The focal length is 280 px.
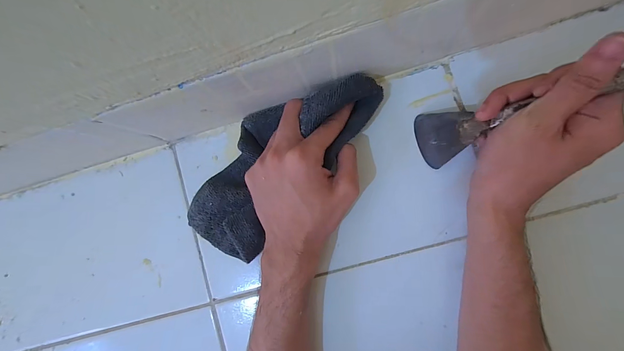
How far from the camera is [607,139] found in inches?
7.13

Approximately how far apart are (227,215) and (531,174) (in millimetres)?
256

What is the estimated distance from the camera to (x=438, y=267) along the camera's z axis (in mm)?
268

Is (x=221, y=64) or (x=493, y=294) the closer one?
(x=221, y=64)

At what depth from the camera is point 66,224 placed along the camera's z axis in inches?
13.24

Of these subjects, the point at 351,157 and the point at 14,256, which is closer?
the point at 351,157

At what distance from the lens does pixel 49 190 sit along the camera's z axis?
337mm

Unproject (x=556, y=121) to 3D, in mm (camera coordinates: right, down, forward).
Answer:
(160, -35, 183)

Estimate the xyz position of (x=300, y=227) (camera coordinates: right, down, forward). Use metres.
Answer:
(-0.009, 0.044, 0.236)

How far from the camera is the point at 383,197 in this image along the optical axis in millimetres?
279

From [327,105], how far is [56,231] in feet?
1.175

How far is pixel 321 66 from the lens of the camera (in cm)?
22.7

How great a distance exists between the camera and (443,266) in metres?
0.266

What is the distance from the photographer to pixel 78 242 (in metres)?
0.333

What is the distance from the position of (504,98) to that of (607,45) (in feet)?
0.196

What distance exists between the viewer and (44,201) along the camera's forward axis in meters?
0.335

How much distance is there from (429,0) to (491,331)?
0.790 feet

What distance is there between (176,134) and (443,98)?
27.8cm

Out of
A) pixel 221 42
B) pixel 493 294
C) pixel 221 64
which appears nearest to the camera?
pixel 221 42

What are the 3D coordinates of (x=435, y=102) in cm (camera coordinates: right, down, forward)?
(12.1, -7.2, 27.6)

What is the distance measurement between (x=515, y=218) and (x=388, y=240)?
107mm

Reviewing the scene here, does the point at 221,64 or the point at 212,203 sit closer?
the point at 221,64

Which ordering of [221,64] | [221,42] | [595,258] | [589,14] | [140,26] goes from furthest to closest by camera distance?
[595,258] > [589,14] > [221,64] > [221,42] > [140,26]
